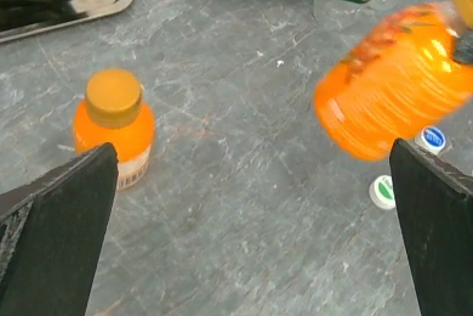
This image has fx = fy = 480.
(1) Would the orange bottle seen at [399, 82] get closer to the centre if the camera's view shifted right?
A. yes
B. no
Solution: A
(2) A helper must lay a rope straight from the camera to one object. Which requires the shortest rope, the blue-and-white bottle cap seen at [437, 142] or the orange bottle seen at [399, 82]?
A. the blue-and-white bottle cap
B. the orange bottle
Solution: B
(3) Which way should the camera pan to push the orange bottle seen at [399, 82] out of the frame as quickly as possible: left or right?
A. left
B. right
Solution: A
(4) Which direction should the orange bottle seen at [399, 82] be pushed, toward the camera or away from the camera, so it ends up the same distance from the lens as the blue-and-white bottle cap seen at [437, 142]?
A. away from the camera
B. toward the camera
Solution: A
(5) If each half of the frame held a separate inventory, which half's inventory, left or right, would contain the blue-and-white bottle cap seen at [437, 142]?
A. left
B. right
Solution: B
